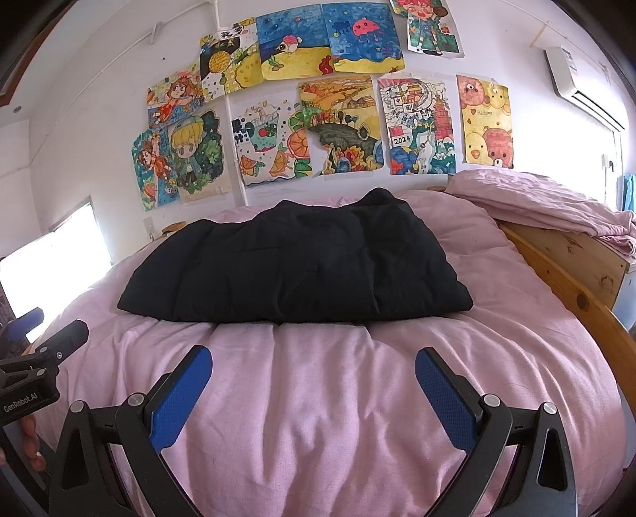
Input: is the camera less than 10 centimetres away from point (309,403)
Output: nope
